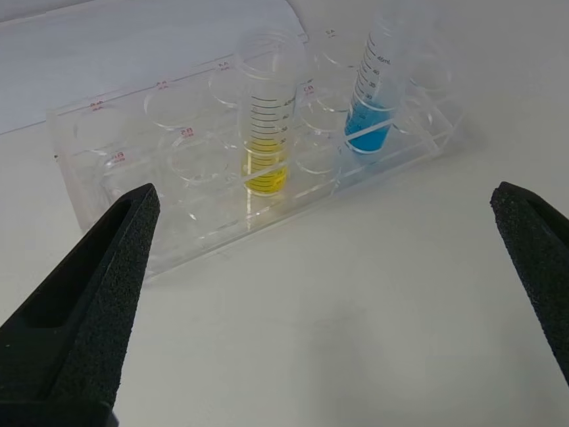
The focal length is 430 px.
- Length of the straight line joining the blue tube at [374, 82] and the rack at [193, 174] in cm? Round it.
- 13 cm
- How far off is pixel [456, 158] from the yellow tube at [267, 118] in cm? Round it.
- 18 cm
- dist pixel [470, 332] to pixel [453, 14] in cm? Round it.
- 30 cm
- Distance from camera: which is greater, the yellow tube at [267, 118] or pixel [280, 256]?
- Pixel [280, 256]
